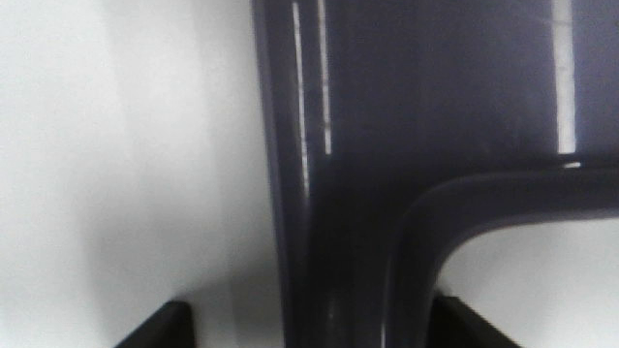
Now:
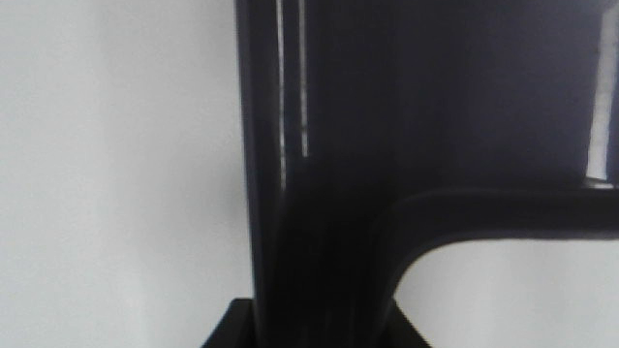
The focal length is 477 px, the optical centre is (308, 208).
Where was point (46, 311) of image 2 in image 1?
out of view
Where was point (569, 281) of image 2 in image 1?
out of view
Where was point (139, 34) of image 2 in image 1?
out of view
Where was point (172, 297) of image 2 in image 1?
out of view
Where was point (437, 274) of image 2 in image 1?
[525, 323]
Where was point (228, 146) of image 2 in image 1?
[180, 148]
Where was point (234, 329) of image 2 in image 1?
on the gripper
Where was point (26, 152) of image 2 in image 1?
out of view
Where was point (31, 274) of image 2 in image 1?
out of view
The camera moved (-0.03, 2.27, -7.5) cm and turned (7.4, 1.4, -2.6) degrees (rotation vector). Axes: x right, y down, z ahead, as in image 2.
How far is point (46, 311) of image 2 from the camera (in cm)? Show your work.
Match in image 1: out of view, so can't triangulate
Depth ≈ 19.5 cm
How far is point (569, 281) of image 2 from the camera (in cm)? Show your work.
Match in image 1: out of view, so can't triangulate
Depth ≈ 20.7 cm
